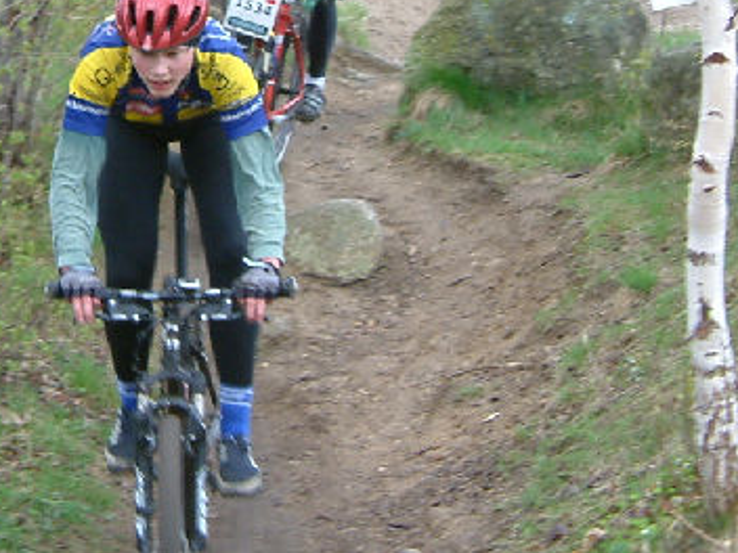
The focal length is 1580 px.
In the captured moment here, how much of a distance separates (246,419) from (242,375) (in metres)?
0.19

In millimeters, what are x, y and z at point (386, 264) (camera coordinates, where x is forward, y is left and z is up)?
(8854, -97, 67)

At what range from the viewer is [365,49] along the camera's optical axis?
1246 cm

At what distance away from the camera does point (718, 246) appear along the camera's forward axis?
4.89 metres

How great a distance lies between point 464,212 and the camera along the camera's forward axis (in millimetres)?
9273

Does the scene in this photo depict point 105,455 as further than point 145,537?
Yes

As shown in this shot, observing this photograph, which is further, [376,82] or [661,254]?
[376,82]

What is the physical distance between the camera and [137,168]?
17.8ft

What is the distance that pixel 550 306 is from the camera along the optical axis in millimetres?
7744

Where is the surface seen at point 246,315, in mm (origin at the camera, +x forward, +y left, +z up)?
(4925, 383, -120)

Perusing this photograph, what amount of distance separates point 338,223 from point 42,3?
104 inches

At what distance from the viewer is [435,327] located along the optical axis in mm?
8181

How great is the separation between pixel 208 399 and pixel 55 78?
10.9 feet

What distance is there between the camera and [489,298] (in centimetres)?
827

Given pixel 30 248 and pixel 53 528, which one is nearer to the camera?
pixel 53 528

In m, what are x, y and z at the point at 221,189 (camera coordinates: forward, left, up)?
(5.47, 0.51, 0.30)

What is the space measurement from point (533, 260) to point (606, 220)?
1.50 ft

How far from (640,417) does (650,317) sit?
962 millimetres

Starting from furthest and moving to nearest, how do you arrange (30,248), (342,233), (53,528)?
1. (342,233)
2. (30,248)
3. (53,528)

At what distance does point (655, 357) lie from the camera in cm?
659

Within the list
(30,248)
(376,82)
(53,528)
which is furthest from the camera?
(376,82)

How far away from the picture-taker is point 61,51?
7.74 m

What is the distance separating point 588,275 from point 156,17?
3.51 m
